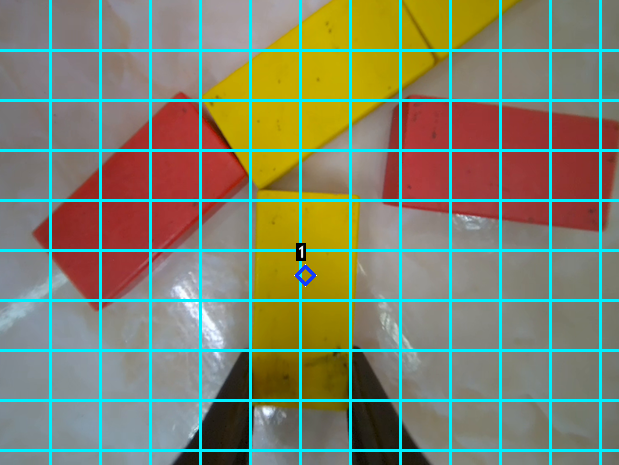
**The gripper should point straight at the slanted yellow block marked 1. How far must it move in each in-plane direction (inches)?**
right by 0.1 and up by 1.3

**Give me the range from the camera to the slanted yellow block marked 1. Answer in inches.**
3.3

